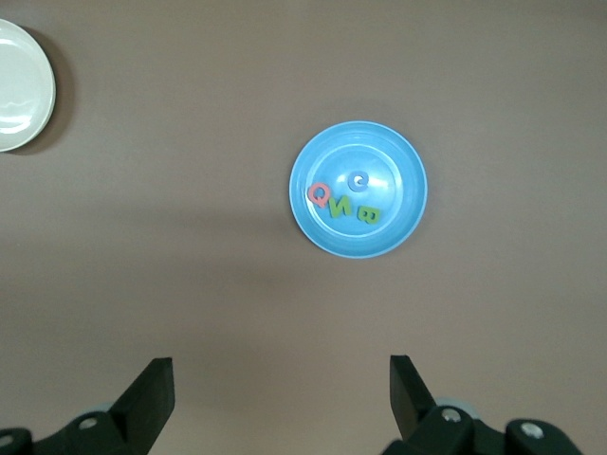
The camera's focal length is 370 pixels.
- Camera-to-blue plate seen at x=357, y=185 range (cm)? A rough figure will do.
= 54
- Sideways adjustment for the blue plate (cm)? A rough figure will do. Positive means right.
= 9
